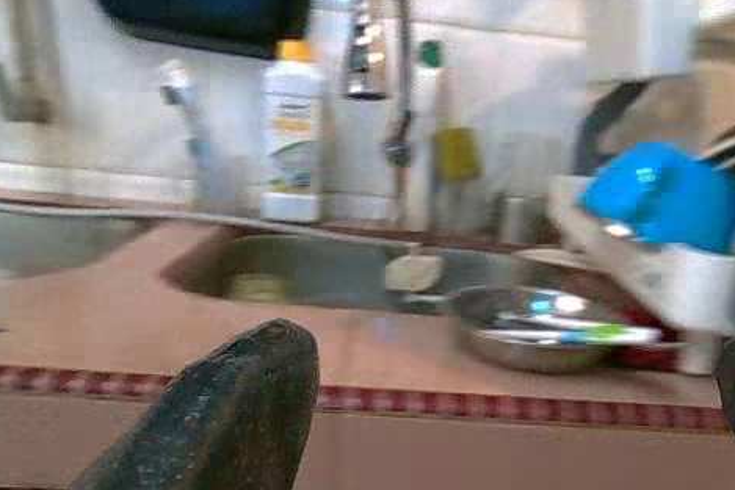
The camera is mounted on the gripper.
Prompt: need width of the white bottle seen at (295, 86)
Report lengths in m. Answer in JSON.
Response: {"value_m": 0.070}

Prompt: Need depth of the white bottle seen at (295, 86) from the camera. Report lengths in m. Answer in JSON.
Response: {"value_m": 0.776}

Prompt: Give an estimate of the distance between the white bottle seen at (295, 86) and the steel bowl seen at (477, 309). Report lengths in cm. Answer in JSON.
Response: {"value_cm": 43.9}

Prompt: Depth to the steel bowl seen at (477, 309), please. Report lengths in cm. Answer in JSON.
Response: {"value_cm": 51.1}

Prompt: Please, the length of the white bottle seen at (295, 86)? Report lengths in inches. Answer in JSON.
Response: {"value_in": 8.8}

